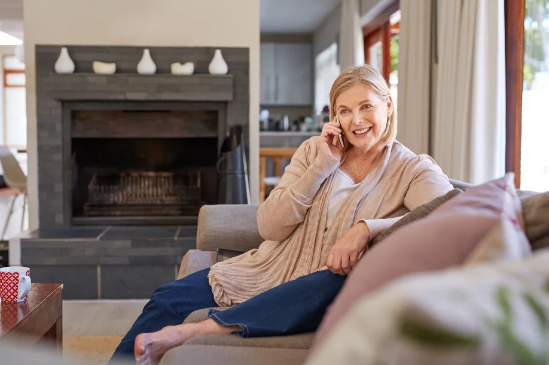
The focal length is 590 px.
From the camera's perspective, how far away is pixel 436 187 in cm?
172

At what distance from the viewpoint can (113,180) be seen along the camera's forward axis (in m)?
4.00

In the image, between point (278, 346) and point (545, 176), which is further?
point (545, 176)

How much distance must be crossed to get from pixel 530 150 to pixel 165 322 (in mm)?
2229

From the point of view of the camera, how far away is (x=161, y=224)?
3.87 meters

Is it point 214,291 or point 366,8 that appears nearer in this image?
point 214,291

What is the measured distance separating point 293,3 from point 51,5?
381cm

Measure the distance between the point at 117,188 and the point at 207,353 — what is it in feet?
9.42

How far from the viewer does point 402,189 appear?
1.77m

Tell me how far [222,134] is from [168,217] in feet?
2.11

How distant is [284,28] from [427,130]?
5056 mm

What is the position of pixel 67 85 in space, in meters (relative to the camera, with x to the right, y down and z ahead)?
(-1.27, -0.59, 3.63)

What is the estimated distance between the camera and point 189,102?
3.75 meters

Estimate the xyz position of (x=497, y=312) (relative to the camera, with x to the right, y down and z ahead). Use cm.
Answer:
(21, 12, 56)

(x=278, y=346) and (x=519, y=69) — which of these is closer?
(x=278, y=346)

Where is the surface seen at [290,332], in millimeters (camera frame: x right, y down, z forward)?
(39, 353, 1396)

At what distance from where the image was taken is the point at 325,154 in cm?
181

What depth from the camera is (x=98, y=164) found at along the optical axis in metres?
3.97

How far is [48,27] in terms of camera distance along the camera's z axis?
12.2ft

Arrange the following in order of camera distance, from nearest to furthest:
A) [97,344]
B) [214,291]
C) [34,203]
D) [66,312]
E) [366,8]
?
[214,291] → [97,344] → [66,312] → [34,203] → [366,8]

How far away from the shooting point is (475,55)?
10.2ft

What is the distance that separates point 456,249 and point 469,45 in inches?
103

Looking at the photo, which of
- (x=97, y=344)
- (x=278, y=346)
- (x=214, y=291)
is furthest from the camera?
(x=97, y=344)
